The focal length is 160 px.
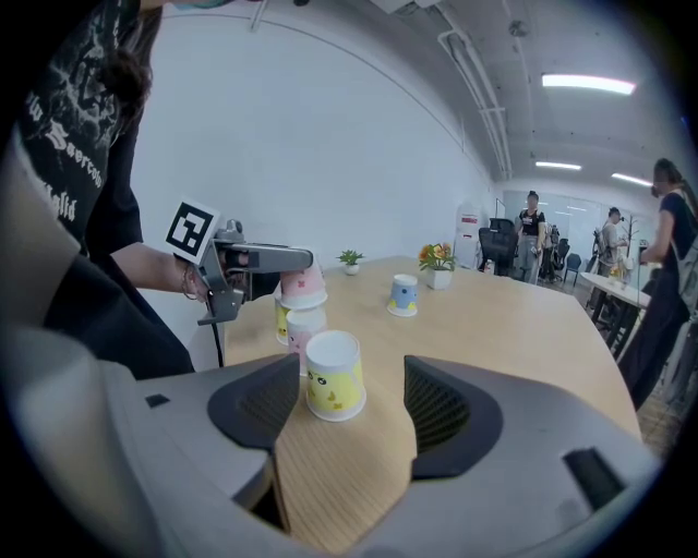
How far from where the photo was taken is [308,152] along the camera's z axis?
64.0 cm

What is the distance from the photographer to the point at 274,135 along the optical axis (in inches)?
20.94

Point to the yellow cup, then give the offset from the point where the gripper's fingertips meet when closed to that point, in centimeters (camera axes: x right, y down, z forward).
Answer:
(333, 376), offset (-0.8, 3.9, 2.7)

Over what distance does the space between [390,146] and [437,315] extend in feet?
3.70

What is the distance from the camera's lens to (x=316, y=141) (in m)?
0.65

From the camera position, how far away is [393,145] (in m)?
0.95

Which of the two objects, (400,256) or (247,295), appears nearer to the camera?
(247,295)

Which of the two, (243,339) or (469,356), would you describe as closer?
(469,356)

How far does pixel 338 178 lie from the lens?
0.77m

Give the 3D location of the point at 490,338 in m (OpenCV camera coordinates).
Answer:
(0.282, 0.129, 0.257)

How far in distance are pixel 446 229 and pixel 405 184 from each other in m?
0.93

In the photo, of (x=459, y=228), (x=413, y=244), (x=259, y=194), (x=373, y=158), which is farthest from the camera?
(x=459, y=228)

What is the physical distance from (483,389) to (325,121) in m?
1.02

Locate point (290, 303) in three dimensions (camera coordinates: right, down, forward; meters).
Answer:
(-0.078, 0.039, 0.209)

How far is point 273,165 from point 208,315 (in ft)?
2.13

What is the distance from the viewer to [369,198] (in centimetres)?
91.3

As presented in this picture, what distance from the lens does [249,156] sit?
50.2 cm

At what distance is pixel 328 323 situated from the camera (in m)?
0.35
